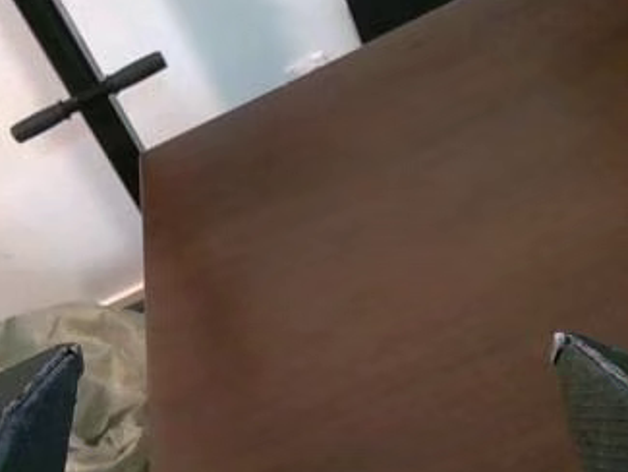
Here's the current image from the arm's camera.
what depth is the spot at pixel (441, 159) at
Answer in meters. 0.403 m
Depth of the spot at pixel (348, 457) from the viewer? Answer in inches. 10.4 in
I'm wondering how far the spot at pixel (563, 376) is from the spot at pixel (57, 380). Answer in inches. 2.6 in
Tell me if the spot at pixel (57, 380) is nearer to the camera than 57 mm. No
